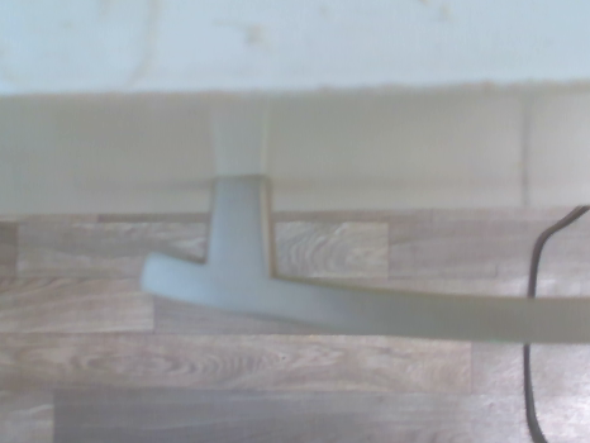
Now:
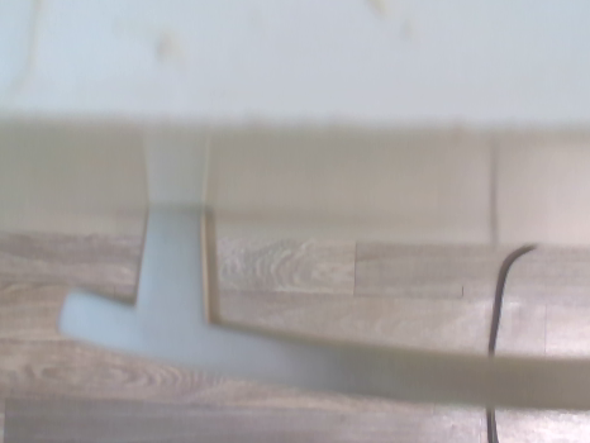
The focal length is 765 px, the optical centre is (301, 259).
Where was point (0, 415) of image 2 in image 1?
[50, 406]
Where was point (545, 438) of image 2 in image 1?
[583, 413]
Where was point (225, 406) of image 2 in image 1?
[266, 391]
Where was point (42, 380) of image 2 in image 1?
[88, 371]
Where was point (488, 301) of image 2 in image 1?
[522, 280]
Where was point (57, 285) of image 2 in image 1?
[99, 278]
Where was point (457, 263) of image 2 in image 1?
[490, 243]
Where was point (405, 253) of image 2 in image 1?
[437, 235]
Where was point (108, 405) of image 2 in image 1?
[152, 393]
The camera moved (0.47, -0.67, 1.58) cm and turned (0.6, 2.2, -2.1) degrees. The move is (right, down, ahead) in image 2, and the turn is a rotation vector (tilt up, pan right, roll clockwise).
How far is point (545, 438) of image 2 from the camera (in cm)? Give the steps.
In image 1: (583, 413)
Lens distortion: small
Corrected for the turn = (583, 413) rotated by (-0.6, -2.2, 2.1) degrees = (545, 429)
Parallax in y = 429 − 438 = -9 px, too small to triangulate
Depth ≈ 87.0 cm
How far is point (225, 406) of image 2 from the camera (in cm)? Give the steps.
In image 1: (266, 391)
Lens distortion: small
Corrected for the turn = (266, 391) rotated by (-0.6, -2.2, 2.1) degrees = (231, 398)
Parallax in y = 398 − 406 = -8 px, too small to triangulate
Depth ≈ 88.1 cm
